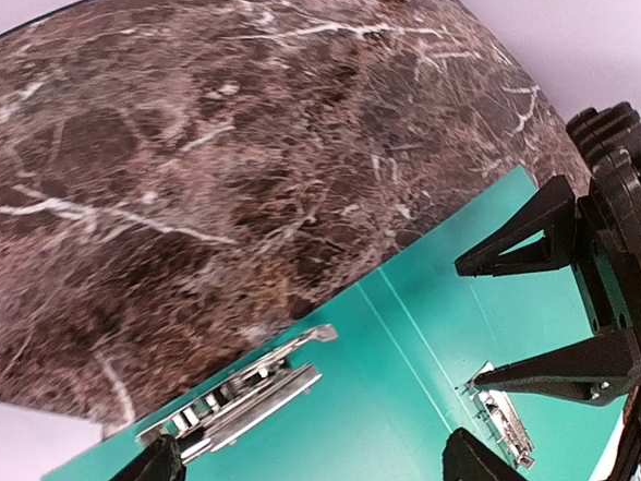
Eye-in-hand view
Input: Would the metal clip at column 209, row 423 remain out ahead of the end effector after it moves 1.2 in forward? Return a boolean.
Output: true
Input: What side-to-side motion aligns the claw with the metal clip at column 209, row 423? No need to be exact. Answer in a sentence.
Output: Lining my fingers up with the metal clip at column 209, row 423 takes a sideways move of 6 cm to the left.
